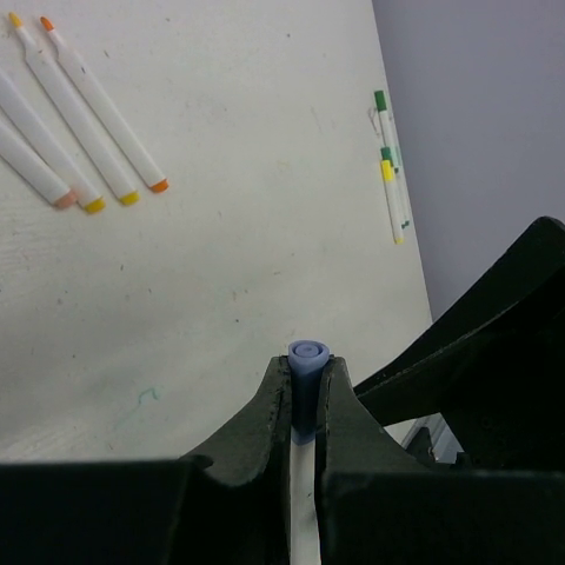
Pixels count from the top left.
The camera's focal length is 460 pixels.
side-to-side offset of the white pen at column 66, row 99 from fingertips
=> 149 mm to the left
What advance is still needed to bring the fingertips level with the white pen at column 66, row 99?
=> about 172 mm
